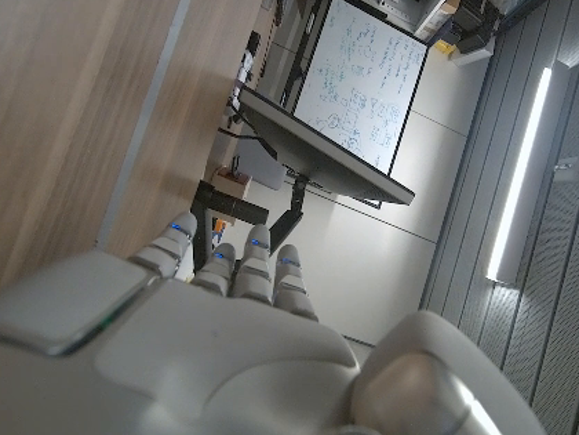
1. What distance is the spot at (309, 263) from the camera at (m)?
2.35
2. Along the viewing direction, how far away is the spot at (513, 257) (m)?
1.61
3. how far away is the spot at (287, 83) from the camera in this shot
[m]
2.05
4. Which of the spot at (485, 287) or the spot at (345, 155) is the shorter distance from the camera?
spot at (345, 155)
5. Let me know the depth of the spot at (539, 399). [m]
1.28
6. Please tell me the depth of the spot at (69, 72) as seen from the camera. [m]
0.17
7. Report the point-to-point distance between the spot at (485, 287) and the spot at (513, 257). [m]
0.26
